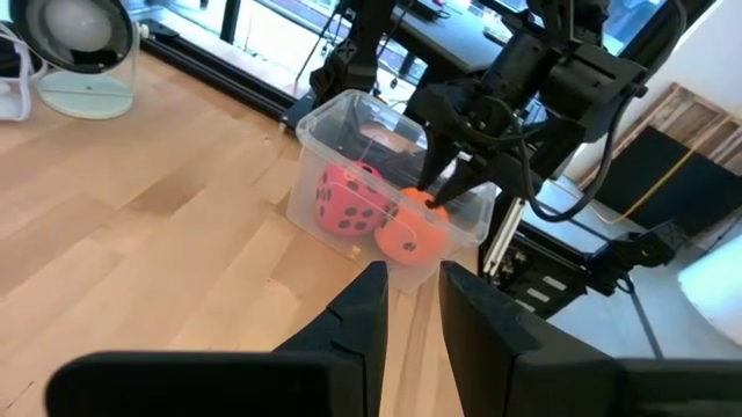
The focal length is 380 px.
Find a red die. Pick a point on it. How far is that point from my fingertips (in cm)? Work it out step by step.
Where the fingertips would meet: pixel (409, 278), depth ≈ 11.0 cm
Red die: pixel (349, 203), depth ≈ 47.9 cm
Forward = object depth - fingertip depth = 47.9 - 11.0 = 36.9 cm
Right of the fingertips ≈ -4.2 cm
Down from the fingertips ≈ -3.1 cm
Straight-line distance = √(forward² + right² + down²) = √(36.9² + (-4.2)² + (-3.1)²) = 37.3 cm
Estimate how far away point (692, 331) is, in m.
2.707
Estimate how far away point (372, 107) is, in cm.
55.5
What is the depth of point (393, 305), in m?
0.514
